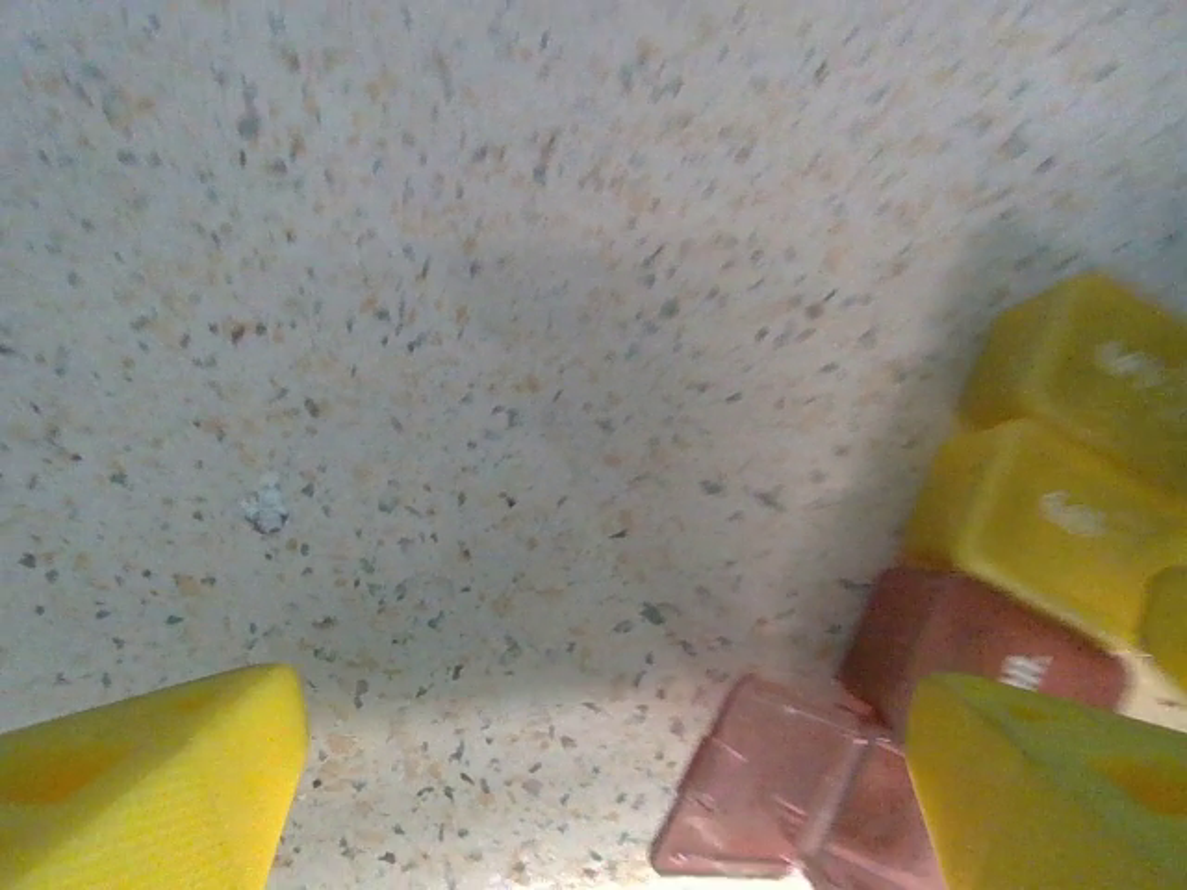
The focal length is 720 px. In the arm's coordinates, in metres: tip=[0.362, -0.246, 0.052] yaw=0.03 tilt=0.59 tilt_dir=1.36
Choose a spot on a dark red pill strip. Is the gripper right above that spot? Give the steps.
Dark red pill strip: pixel (768, 781)
Going straight down, the gripper lands at: (570, 651)
Error right in the picture ≈ 0.032 m
Error up in the picture ≈ -0.021 m
Picture right, in the arm's axes = (cos(yaw), sin(yaw)) = (cos(0.03), sin(0.03)) = (1.000, 0.030)
Picture up, in the arm's axes = (-sin(yaw), cos(yaw)) = (-0.030, 1.000)
Move = error right × picture right + error up × picture up = 0.032 × (1.000, 0.030) + (-0.021) × (-0.030, 1.000) = (0.033, -0.020) m
Goal = tip + move = (0.362, -0.246) + (0.033, -0.020) = (0.395, -0.266) m
Distance to move = √(0.033² + (-0.020)²) = 0.039 m
Lined up (within 0.02 m)? 0.039 ≥ 0.02, so no
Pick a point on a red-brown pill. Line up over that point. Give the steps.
Red-brown pill: pixel (928, 640)
Going straight down, the gripper lands at: (570, 651)
Error right in the picture ≈ 0.057 m
Error up in the picture ≈ 0.004 m
Picture right, in the arm's axes = (cos(yaw), sin(yaw)) = (cos(0.03), sin(0.03)) = (1.000, 0.030)
Picture up, in the arm's axes = (-sin(yaw), cos(yaw)) = (-0.030, 1.000)
Move = error right × picture right + error up × picture up = 0.057 × (1.000, 0.030) + 0.004 × (-0.030, 1.000) = (0.057, 0.006) m
Goal = tip + move = (0.362, -0.246) + (0.057, 0.006) = (0.419, -0.240) m
Distance to move = √(0.057² + 0.006²) = 0.057 m
Lined up before moving (within 0.02 m)? 0.057 ≥ 0.02, so no
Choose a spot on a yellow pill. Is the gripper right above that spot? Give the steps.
Yellow pill: pixel (1039, 521)
Going straight down, the gripper lands at: (570, 651)
Error right in the picture ≈ 0.076 m
Error up in the picture ≈ 0.024 m
Picture right, in the arm's axes = (cos(yaw), sin(yaw)) = (cos(0.03), sin(0.03)) = (1.000, 0.030)
Picture up, in the arm's axes = (-sin(yaw), cos(yaw)) = (-0.030, 1.000)
Move = error right × picture right + error up × picture up = 0.076 × (1.000, 0.030) + 0.024 × (-0.030, 1.000) = (0.075, 0.026) m
Goal = tip + move = (0.362, -0.246) + (0.075, 0.026) = (0.437, -0.220) m
Distance to move = √(0.075² + 0.026²) = 0.079 m
Lined up (within 0.02 m)? 0.079 ≥ 0.02, so no
